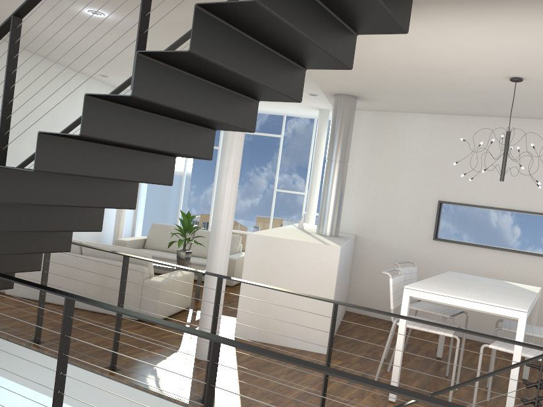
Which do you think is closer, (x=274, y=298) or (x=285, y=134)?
(x=274, y=298)

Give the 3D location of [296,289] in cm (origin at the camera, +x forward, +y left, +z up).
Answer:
(441, -20, -67)

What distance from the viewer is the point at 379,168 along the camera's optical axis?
6.05m

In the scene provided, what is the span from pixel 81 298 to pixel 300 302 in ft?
8.18

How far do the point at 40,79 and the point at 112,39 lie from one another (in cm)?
188

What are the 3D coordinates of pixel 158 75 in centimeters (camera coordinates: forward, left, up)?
(223, 45, 50)

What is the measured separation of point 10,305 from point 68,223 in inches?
74.1

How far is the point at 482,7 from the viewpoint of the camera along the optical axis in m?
2.69

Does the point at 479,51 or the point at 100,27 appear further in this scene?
the point at 100,27

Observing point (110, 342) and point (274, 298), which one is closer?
point (110, 342)

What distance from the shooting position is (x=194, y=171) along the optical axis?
30.5ft

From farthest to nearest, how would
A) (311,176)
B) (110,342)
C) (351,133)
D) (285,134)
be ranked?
(285,134) > (311,176) > (351,133) > (110,342)

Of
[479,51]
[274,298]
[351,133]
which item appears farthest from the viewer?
[351,133]

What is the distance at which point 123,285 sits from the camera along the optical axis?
3418 mm

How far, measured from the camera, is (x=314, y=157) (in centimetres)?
781

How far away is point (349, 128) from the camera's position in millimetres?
5382

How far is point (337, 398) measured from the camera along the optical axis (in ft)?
11.3

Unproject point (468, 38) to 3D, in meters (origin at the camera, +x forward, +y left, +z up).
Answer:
(3.17, -1.11, 0.93)

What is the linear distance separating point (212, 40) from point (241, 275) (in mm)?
5100

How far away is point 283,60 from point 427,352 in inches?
127

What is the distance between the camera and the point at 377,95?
5.20 meters

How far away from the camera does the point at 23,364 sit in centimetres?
369

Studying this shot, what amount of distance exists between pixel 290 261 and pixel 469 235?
2.23 metres
